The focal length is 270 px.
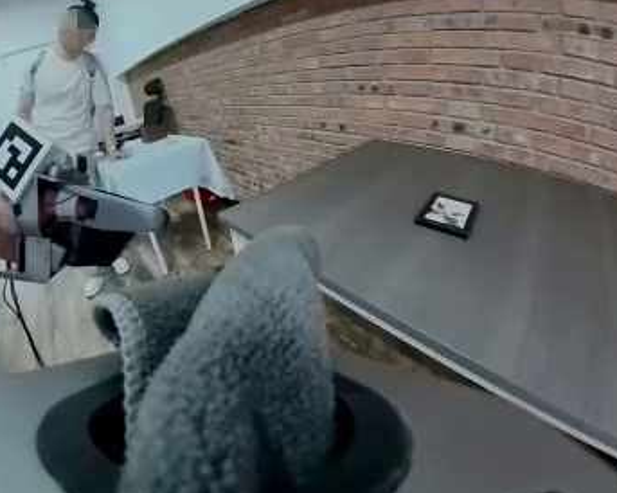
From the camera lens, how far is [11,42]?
1.409m

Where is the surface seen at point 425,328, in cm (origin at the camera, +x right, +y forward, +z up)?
(16.9, 39.3, -11.7)

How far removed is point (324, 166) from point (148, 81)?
8.879 ft

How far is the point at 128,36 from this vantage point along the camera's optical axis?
185.0cm

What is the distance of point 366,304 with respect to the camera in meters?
0.444

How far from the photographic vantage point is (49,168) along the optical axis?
168 mm

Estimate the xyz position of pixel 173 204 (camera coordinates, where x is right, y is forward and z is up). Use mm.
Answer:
(-1311, 2418, 401)

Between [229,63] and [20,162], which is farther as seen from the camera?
[229,63]

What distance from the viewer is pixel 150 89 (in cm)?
219.0

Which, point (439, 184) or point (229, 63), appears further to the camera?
point (229, 63)

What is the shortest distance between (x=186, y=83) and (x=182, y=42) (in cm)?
35.0

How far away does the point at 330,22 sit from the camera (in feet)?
3.176

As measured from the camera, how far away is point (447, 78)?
0.849m

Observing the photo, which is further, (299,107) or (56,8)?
(56,8)

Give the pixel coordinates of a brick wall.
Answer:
[527, 40]

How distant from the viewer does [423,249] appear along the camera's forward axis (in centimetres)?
53.4

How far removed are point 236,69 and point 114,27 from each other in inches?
87.53

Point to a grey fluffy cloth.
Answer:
(223, 376)

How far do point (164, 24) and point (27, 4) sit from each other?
2514 millimetres
